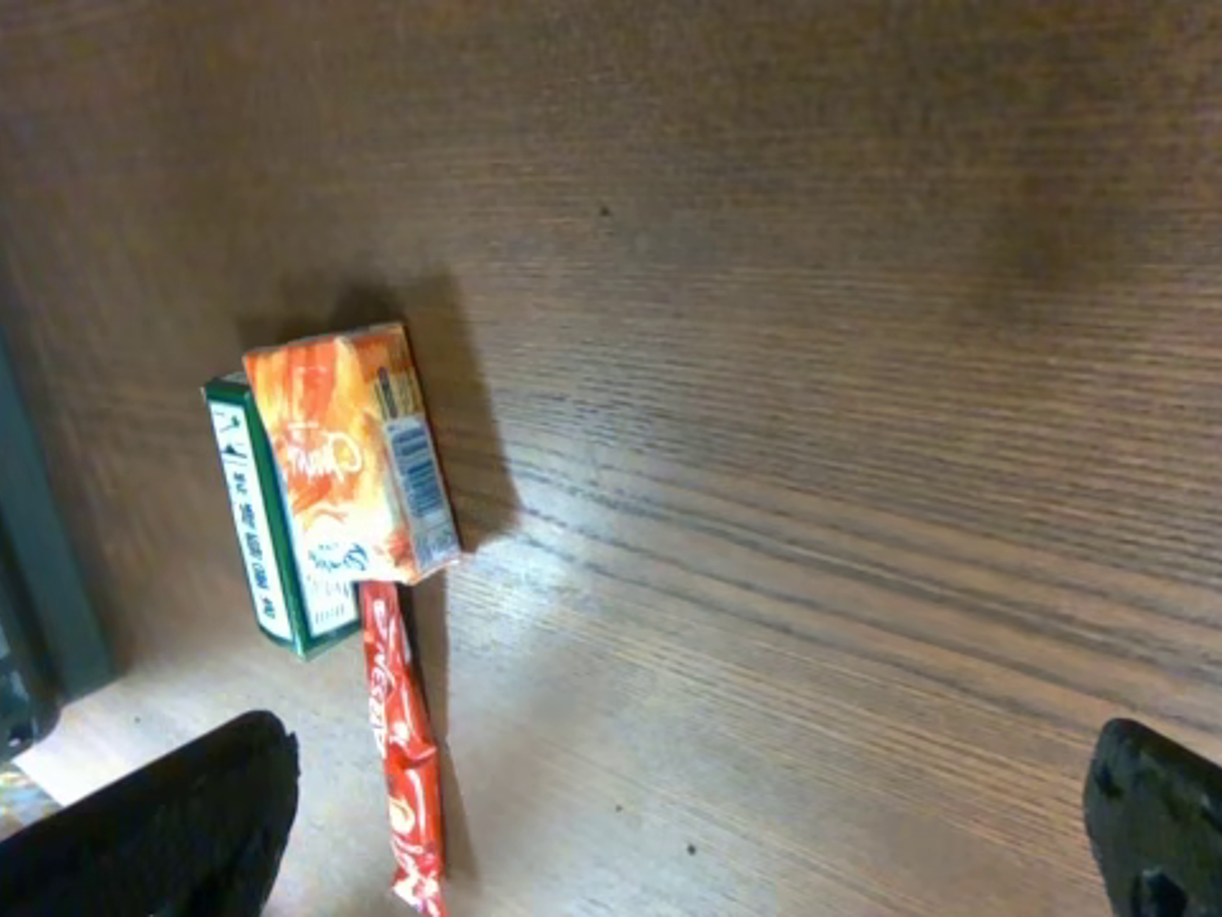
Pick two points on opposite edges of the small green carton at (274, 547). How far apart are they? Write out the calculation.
Real span: about 8.5 cm
Endpoints: (211, 421), (325, 646)
Apparent span = sqrt((325 - 211)^2 + (646 - 421)^2) = 252 px
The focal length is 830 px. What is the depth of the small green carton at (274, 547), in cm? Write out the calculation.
Depth = focal length * real span / apparent span = 830 * 8.5 / 252 = 28.0 cm
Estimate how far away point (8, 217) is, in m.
0.387
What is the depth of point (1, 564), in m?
0.442
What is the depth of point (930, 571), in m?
0.170
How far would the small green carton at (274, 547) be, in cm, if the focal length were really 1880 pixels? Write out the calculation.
Depth = focal length * real span / apparent span = 1880 * 8.5 / 252 = 63.4 cm
